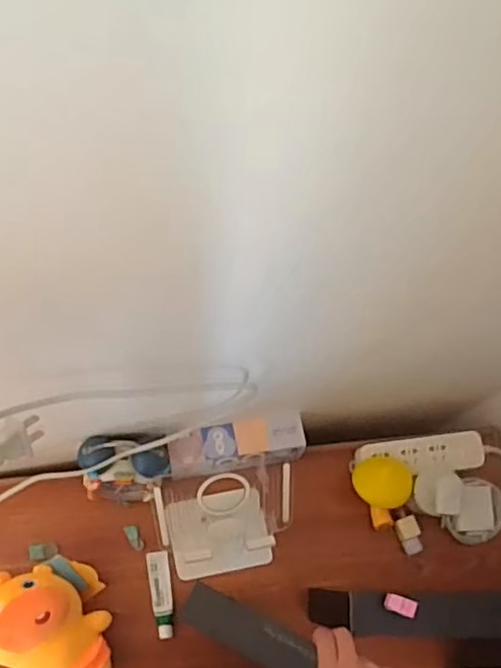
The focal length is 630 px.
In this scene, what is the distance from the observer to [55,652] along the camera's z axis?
666 mm

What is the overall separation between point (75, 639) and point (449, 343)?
0.614 m

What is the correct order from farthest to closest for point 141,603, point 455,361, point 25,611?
point 455,361
point 141,603
point 25,611

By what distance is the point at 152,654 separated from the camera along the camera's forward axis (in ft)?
2.529

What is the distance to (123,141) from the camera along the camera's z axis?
1.191m

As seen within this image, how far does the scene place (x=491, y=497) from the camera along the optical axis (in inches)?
35.16

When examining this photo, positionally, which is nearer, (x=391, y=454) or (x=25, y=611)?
(x=25, y=611)

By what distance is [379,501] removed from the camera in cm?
86.8

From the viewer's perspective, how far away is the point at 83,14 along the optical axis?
1.079 m

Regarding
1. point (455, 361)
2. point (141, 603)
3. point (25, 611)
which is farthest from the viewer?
point (455, 361)

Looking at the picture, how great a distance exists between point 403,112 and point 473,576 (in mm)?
615

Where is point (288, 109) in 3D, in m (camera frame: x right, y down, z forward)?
(0.042, -0.261, 0.881)

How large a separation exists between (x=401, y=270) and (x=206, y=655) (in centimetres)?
55.8

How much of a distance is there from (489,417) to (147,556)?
1.808ft

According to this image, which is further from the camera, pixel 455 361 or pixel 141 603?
pixel 455 361

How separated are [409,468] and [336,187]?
383mm

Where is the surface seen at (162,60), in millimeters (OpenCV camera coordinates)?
(-147, -413, 1130)

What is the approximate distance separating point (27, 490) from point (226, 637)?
1.138 ft

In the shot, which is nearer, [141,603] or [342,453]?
[141,603]

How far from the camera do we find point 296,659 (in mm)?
644

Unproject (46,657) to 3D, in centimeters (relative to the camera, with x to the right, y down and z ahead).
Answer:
(-24.0, 37.8, 66.0)

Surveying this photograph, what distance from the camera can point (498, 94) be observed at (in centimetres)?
77.1

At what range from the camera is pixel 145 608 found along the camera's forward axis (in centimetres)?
79.0
